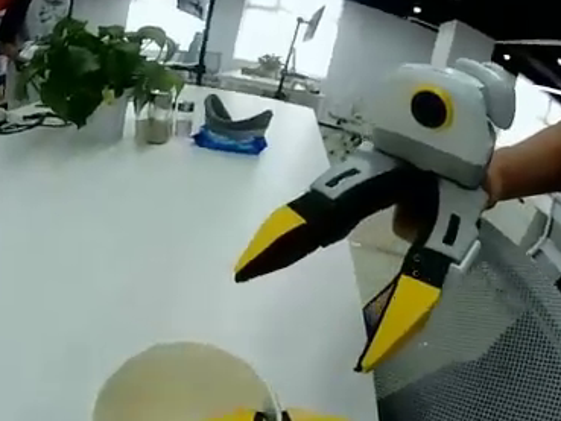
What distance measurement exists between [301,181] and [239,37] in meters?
5.22

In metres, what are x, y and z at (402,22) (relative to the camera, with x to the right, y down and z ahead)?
(2.138, -3.413, 4.704)

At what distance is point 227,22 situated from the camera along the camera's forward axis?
483.6 cm

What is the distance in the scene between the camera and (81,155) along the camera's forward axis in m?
0.57

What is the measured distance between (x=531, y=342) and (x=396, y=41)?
5.88 meters

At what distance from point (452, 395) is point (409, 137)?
0.23 metres

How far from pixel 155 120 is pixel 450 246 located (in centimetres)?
71.0

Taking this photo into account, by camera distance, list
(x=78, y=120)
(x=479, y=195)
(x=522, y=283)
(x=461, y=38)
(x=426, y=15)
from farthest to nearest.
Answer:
(x=426, y=15) → (x=461, y=38) → (x=78, y=120) → (x=522, y=283) → (x=479, y=195)

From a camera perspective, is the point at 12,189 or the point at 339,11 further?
the point at 339,11

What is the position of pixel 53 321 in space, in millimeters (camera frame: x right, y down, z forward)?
(-210, 95, 229)

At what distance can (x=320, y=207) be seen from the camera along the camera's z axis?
18.1cm

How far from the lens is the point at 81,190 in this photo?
1.471 feet

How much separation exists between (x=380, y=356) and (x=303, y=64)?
18.305 feet

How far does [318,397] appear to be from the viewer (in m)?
0.24

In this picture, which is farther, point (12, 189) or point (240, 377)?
point (12, 189)

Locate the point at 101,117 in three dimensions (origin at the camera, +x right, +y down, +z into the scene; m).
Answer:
(-0.408, -0.229, 0.642)

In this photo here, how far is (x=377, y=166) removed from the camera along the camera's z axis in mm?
202

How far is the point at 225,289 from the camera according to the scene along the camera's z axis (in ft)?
1.09

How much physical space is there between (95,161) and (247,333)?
483mm

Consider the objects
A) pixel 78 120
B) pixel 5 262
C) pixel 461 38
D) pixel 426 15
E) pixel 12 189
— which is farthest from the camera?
pixel 426 15

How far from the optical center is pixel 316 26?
257.0cm

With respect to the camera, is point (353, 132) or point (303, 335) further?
point (353, 132)

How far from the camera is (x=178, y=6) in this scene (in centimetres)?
161.5
